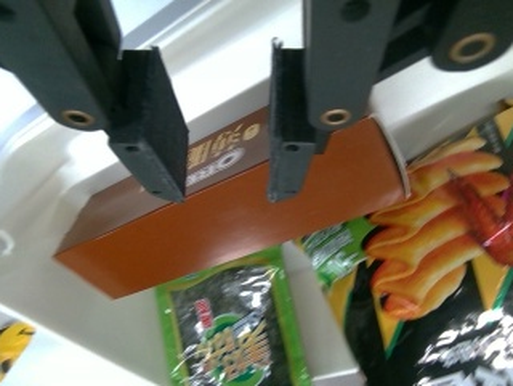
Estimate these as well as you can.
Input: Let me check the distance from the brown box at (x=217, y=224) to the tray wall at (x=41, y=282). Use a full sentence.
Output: The 3D distance between the brown box at (x=217, y=224) and the tray wall at (x=41, y=282) comes to 117 mm.
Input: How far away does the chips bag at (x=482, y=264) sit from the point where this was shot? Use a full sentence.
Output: The estimated depth of the chips bag at (x=482, y=264) from the camera is 137 mm.
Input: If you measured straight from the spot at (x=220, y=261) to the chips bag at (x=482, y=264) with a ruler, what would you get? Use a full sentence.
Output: A string stretched from the spot at (x=220, y=261) to the chips bag at (x=482, y=264) would measure 120 mm.
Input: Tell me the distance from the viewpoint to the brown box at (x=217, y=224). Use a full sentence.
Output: The distance between the camera and the brown box at (x=217, y=224) comes out to 168 mm.
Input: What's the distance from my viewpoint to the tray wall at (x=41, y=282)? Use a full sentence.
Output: The image puts the tray wall at (x=41, y=282) at a depth of 201 mm.
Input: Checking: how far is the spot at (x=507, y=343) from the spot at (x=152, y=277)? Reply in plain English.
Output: Straight-line distance, the spot at (x=507, y=343) to the spot at (x=152, y=277): 169 mm.
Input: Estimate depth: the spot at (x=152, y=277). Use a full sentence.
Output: The spot at (x=152, y=277) is at a depth of 199 mm.
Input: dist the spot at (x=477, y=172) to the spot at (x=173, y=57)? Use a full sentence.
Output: Measured point to point, the spot at (x=477, y=172) and the spot at (x=173, y=57) are 149 mm apart.
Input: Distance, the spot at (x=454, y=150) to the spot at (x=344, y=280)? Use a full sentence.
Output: Between the spot at (x=454, y=150) and the spot at (x=344, y=280), the distance is 82 mm.
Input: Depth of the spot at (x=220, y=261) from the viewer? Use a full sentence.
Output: The depth of the spot at (x=220, y=261) is 185 mm.
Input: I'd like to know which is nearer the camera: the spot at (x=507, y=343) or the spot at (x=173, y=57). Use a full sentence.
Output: In the comparison between the spot at (x=507, y=343) and the spot at (x=173, y=57), the closer to the camera is the spot at (x=507, y=343).
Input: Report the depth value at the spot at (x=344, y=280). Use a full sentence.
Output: In this image, the depth of the spot at (x=344, y=280) is roughly 177 mm.
